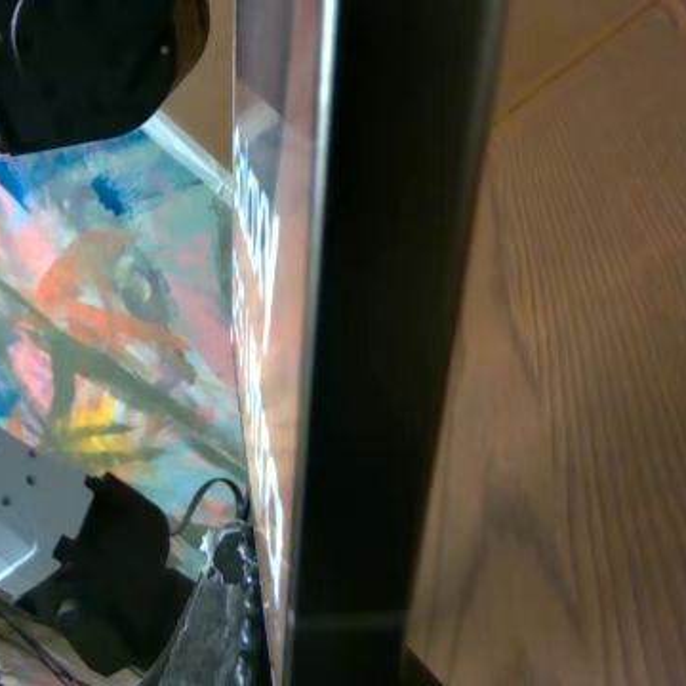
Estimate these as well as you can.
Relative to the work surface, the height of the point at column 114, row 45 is 29.2 cm.
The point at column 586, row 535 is 0.0 cm above the work surface.
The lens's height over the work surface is 26.7 cm.
